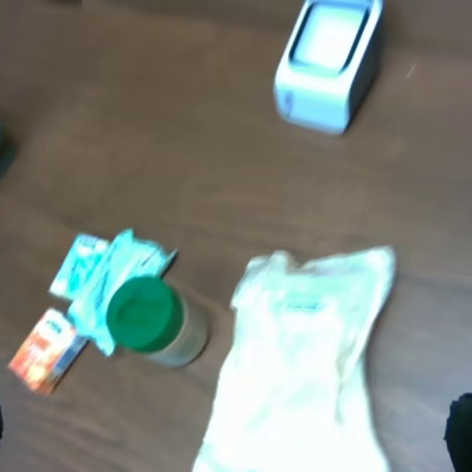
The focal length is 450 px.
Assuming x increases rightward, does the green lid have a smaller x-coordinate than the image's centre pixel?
Yes.
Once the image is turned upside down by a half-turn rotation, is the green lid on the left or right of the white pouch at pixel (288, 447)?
Right.
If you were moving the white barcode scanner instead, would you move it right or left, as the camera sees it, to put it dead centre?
Left.
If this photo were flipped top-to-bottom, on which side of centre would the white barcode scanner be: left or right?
Right.
